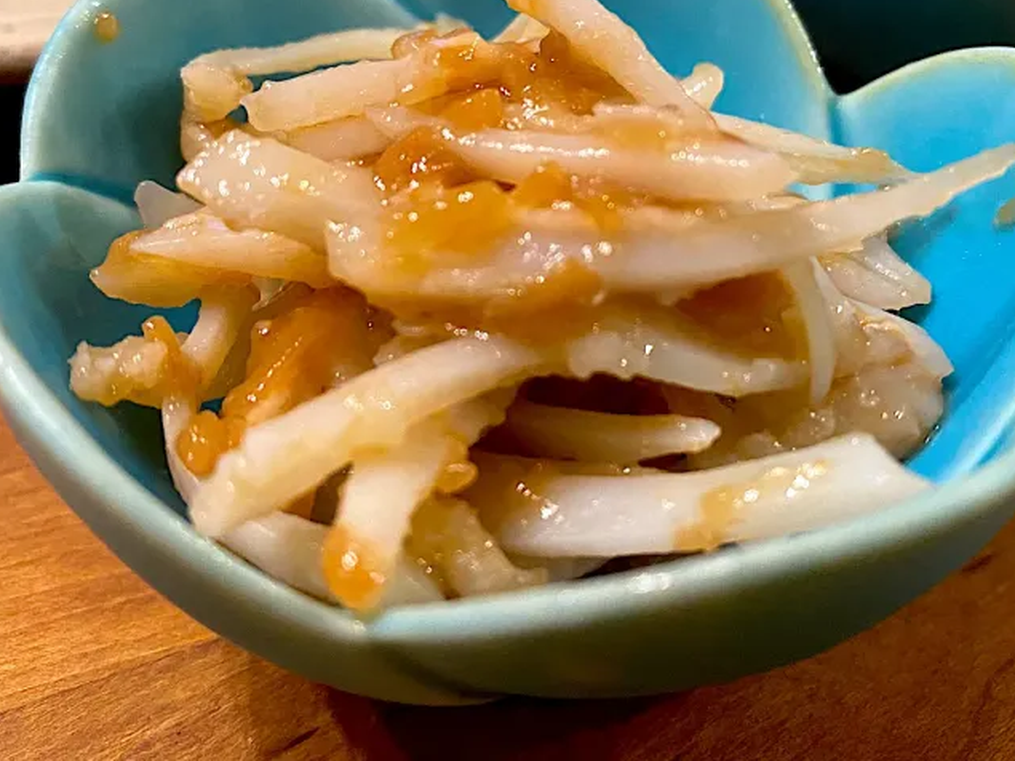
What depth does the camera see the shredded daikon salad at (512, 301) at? 13.3 cm
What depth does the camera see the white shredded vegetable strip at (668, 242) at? 13.7 cm
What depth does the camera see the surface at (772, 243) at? 14.0 cm
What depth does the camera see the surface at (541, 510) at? 13.5 cm
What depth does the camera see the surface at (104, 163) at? 16.1 cm
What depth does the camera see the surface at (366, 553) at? 12.5 cm
